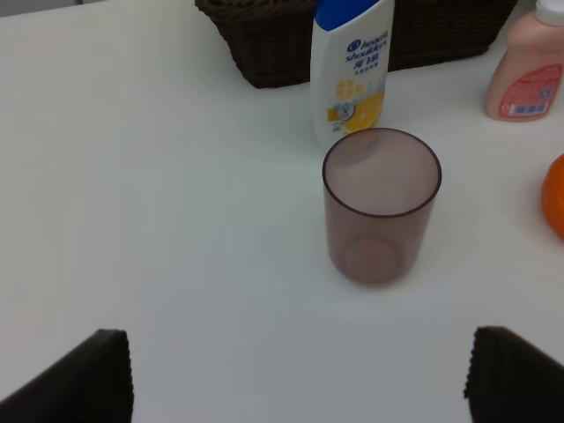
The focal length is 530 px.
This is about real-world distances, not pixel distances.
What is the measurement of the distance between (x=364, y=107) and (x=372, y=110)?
1.1 cm

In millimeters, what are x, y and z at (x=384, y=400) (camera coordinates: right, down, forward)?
(65, 121, 342)

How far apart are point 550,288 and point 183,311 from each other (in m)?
0.26

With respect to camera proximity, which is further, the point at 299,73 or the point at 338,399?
the point at 299,73

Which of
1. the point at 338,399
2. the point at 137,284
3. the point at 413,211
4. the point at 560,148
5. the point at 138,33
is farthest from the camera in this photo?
the point at 138,33

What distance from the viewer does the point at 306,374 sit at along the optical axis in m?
0.35

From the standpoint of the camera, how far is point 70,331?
38.0cm

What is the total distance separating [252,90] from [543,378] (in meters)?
0.45

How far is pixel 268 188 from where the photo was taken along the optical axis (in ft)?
1.47

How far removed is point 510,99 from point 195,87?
11.26 inches

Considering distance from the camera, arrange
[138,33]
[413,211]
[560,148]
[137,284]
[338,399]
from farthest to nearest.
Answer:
[138,33] → [560,148] → [137,284] → [338,399] → [413,211]

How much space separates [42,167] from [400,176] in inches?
12.17

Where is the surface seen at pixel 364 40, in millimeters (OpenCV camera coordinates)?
(54, -110, 351)

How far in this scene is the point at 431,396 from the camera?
1.123 ft

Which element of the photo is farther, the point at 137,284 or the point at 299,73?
the point at 299,73

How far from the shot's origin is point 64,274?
0.41 m

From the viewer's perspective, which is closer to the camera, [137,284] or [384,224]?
[384,224]

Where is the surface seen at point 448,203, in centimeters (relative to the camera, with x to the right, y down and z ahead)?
(13.3, -0.5, 42.9)

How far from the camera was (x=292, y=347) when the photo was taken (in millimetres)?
365

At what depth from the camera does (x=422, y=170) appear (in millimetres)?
341

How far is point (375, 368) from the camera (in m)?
0.35

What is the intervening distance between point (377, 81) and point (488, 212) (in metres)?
0.14

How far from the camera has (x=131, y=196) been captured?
44.8 centimetres
